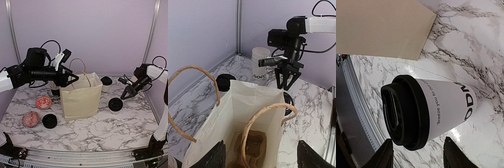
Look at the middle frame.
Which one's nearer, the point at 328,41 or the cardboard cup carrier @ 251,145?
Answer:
The cardboard cup carrier @ 251,145.
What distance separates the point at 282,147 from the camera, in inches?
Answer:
Around 15.1 inches.
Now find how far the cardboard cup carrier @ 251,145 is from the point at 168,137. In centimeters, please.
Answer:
Around 34.9 centimeters.
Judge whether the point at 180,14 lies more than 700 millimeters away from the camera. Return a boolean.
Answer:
False
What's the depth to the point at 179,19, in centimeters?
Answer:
Around 39.9 centimeters.
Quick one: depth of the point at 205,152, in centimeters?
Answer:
Around 17.8 centimeters.
